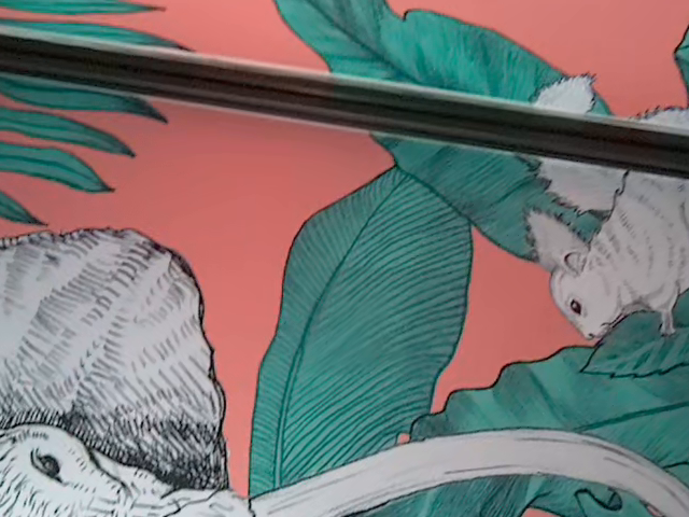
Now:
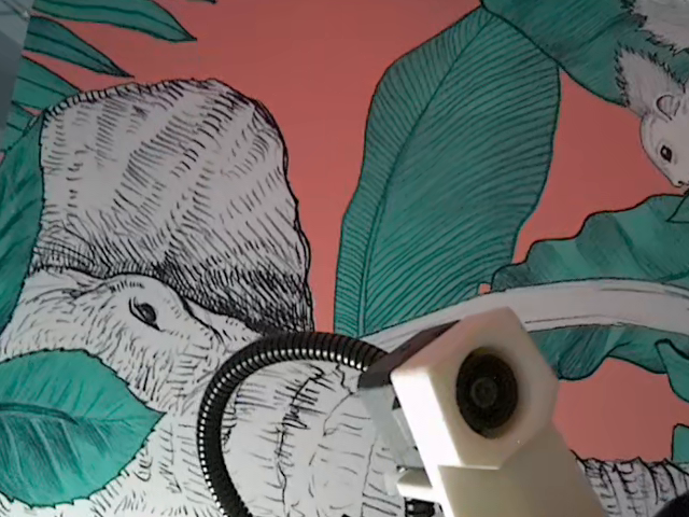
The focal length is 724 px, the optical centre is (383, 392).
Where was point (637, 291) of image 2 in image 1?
[555, 440]
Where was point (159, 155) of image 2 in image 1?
[71, 303]
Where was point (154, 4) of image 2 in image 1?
[72, 156]
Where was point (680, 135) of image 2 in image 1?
[588, 289]
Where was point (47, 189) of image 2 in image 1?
out of view
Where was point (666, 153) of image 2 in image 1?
[576, 307]
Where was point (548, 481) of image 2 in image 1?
moved
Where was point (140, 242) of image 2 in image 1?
[46, 391]
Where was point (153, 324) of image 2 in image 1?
[56, 477]
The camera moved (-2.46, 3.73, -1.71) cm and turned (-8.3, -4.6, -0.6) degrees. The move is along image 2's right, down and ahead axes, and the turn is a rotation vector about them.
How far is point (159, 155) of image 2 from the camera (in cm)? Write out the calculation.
Same point in image 1: (71, 303)
Lens distortion: small, but non-square pixels can throw off triangulation
Depth by eye ≈ 77.6 cm
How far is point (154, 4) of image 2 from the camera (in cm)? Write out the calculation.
Same point in image 1: (72, 156)
Lens distortion: small, but non-square pixels can throw off triangulation
Depth by eye ≈ 78.4 cm
